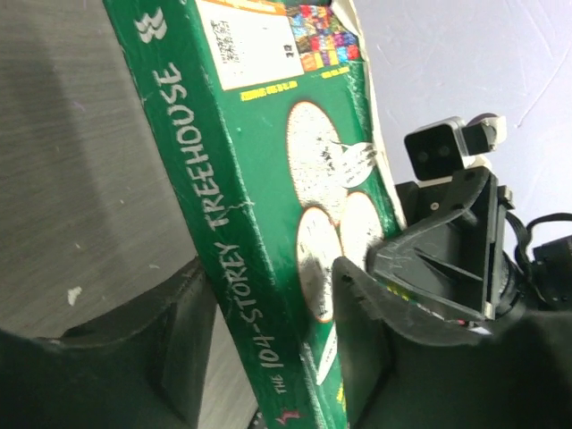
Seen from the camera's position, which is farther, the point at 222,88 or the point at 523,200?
the point at 523,200

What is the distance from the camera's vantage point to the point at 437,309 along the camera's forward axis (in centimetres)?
21.1

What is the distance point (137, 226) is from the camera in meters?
0.258

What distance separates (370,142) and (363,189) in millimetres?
29

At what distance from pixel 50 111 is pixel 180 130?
0.153 meters

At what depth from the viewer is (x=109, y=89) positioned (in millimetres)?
253

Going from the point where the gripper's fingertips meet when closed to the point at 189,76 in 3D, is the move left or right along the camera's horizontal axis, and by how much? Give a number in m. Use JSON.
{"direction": "left", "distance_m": 0.019}

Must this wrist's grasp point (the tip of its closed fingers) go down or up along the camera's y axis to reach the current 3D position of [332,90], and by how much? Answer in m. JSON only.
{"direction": "up", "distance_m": 0.074}

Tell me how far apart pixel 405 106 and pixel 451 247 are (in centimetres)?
43.4

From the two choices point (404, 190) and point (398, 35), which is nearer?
point (404, 190)

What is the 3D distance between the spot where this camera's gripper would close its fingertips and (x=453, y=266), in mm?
121

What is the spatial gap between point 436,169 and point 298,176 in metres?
0.202

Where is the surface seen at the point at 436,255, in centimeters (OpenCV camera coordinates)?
(8.6, 2.3, 22.1)

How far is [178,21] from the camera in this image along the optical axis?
0.093 m

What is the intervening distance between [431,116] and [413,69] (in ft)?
0.254

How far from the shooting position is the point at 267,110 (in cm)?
12.5

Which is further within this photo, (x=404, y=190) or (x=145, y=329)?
(x=404, y=190)

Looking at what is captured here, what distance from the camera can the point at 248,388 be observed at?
353mm

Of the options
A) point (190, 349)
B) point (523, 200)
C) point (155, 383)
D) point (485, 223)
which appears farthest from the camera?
point (523, 200)

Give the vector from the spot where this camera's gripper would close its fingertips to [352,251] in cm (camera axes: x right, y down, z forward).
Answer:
(3.5, -0.2, 2.3)

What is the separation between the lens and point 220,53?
104mm

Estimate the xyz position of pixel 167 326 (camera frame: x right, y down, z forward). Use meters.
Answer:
(-0.025, 0.023, 0.079)

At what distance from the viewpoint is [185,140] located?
10.4cm

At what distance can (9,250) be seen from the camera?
0.592 feet

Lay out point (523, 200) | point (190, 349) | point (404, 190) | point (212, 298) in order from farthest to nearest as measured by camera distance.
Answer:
point (523, 200) → point (404, 190) → point (212, 298) → point (190, 349)

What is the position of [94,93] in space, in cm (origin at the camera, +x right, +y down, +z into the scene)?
(-12.1, -7.7, 24.1)

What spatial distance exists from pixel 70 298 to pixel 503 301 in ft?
0.904
